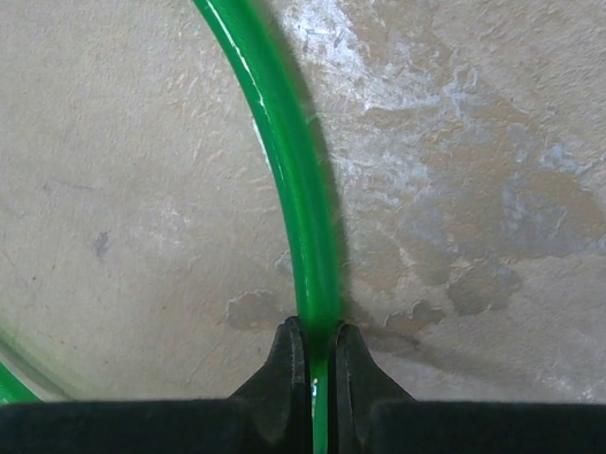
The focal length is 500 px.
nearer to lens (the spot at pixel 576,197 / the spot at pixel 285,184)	the spot at pixel 576,197
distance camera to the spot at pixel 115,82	0.161m
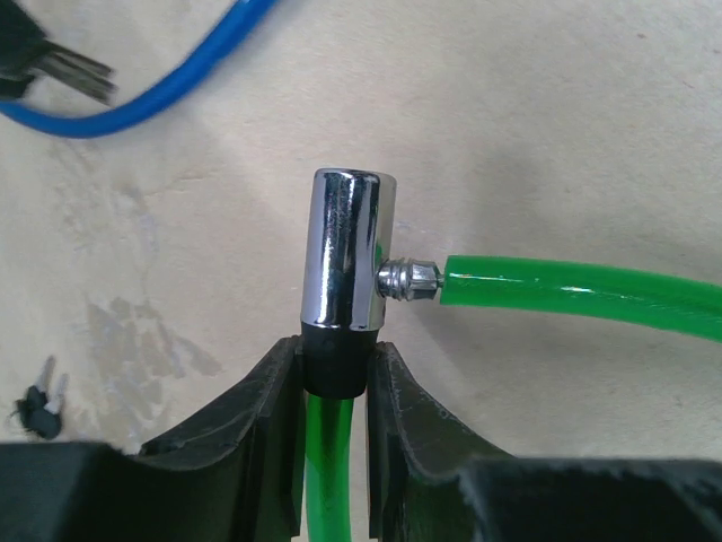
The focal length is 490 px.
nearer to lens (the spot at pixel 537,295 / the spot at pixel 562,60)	the spot at pixel 537,295
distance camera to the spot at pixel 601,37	0.148m
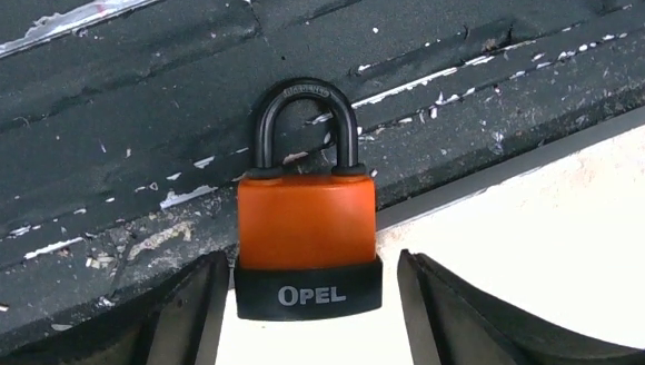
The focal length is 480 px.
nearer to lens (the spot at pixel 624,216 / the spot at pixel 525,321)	the spot at pixel 525,321
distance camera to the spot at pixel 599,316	0.191m
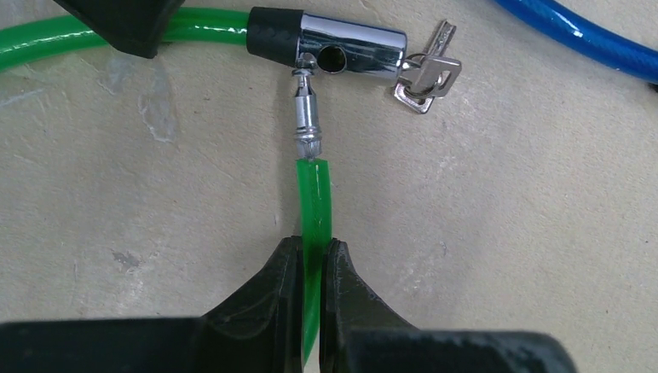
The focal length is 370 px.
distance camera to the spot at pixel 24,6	0.139m
